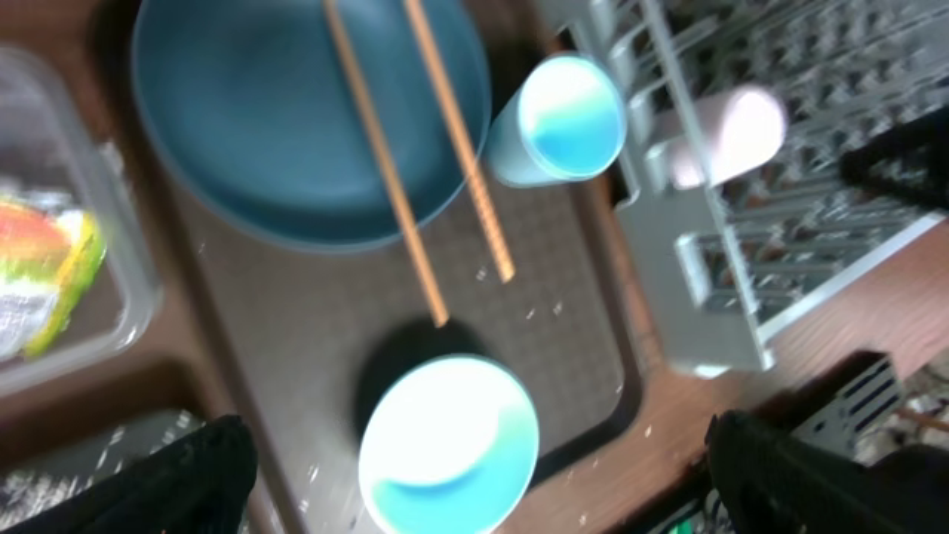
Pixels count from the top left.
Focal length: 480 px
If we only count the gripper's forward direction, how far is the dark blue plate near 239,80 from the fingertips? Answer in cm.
25.8 centimeters
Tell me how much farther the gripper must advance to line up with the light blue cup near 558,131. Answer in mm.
289 millimeters
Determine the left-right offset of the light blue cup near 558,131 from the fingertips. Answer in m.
right: 0.059 meters
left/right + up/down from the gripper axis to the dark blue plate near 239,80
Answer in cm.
left: 15.3 centimeters and up: 4.5 centimeters
